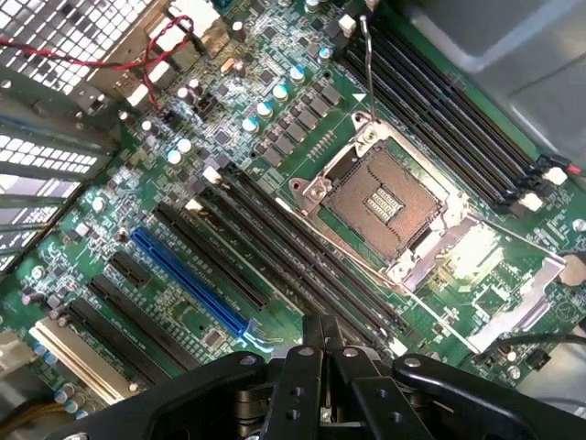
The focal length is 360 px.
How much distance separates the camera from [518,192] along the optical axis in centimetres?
20.8

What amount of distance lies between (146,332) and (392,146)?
0.189m

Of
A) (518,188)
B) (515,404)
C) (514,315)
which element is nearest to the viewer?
(515,404)

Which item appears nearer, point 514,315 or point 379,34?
point 514,315

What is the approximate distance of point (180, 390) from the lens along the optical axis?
0.287 feet

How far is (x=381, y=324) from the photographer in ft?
0.724

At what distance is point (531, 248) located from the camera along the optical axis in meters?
0.222

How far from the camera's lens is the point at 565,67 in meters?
0.163

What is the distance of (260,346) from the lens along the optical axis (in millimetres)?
211

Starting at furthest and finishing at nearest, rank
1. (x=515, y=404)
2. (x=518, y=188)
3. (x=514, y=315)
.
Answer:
(x=518, y=188)
(x=514, y=315)
(x=515, y=404)

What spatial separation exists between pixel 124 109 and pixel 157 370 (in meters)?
0.164

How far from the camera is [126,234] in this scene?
0.226m

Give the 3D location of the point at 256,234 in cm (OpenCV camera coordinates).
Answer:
(-2.2, 0.6, 22.0)

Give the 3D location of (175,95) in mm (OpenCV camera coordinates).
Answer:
(-72, -79, 221)

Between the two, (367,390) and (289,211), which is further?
(289,211)

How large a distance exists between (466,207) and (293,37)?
0.148 meters

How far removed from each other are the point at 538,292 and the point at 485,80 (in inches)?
4.88

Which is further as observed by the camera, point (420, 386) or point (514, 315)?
point (514, 315)

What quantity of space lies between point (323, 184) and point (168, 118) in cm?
9.8

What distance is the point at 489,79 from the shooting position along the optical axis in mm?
207

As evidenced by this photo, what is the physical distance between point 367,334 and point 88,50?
0.707ft

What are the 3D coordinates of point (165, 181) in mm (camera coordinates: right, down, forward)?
(-79, -27, 224)

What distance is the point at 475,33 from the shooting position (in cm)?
19.1
